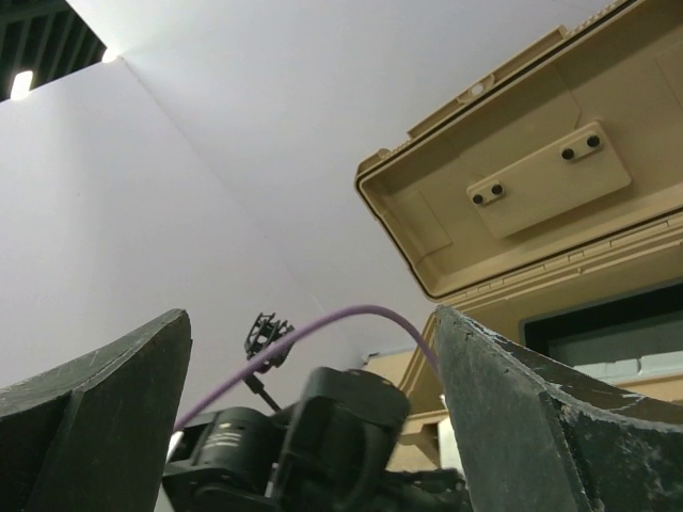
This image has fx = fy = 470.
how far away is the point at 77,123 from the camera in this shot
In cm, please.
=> around 91.3 centimetres
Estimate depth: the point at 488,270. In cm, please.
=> around 67.7 centimetres
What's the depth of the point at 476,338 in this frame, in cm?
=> around 11.9 centimetres
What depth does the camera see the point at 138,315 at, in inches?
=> around 34.5 inches
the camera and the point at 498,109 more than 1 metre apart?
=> no
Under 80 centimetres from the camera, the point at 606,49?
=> yes
